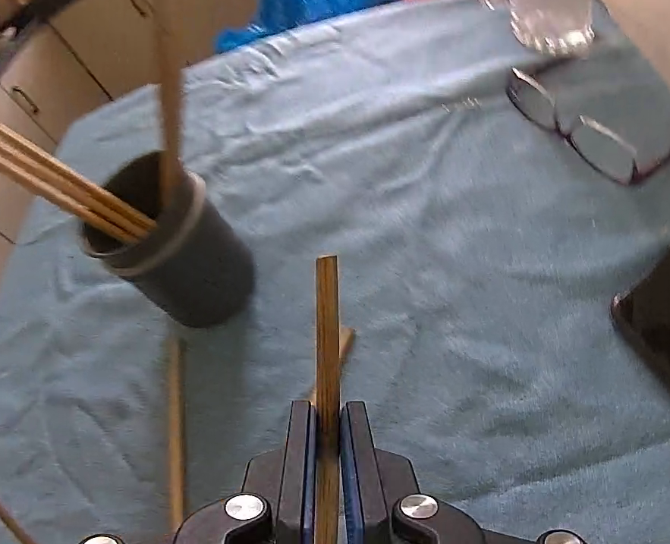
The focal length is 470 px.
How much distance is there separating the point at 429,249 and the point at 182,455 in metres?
0.206

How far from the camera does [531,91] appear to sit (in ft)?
1.093

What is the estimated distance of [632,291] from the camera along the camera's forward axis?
0.749 ft

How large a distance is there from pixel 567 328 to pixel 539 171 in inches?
4.64

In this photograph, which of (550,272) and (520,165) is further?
(520,165)

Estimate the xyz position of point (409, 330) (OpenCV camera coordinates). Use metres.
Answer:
(0.044, 0.034, 0.269)

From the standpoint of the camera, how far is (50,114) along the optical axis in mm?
1232

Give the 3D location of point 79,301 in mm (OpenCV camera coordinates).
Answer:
(-231, 25, 377)

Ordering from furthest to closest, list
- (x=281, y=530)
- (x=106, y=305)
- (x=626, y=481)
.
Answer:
1. (x=106, y=305)
2. (x=626, y=481)
3. (x=281, y=530)

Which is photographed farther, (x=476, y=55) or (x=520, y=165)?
(x=476, y=55)

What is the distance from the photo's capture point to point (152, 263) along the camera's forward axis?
0.817 feet

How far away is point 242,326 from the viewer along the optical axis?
1.007 ft

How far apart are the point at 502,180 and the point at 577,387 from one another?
0.150 metres

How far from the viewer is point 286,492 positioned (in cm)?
8.1

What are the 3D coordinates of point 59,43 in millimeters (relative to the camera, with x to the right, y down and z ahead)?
(-943, -807, 1269)

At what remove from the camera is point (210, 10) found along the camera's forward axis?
1283mm

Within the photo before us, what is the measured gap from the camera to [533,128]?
31.8cm

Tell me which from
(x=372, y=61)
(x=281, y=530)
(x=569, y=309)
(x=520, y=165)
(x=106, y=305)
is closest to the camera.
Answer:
(x=281, y=530)

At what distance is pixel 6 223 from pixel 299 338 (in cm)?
115.9

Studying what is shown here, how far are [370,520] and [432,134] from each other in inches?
12.50

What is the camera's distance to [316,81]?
42.9 cm

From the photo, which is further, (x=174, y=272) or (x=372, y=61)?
(x=372, y=61)

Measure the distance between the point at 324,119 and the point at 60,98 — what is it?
134.3 centimetres
